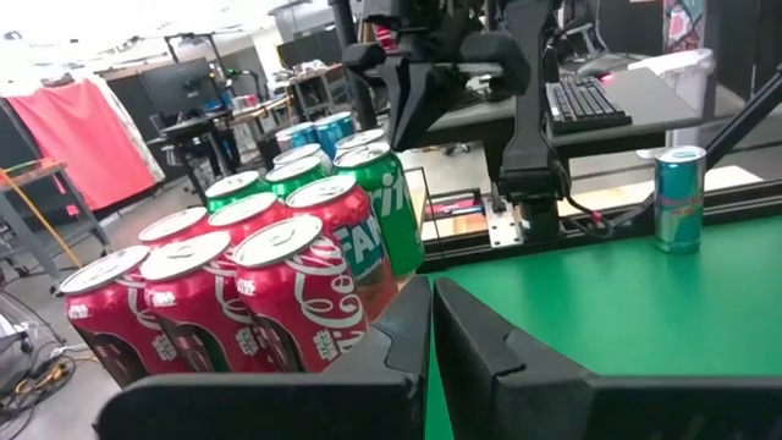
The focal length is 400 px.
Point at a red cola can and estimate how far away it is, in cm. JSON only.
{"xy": [295, 280], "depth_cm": 20.8}
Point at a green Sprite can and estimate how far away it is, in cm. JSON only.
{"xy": [368, 163], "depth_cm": 33.1}
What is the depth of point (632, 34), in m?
3.93
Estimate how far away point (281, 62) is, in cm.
499.4
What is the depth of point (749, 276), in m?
0.46
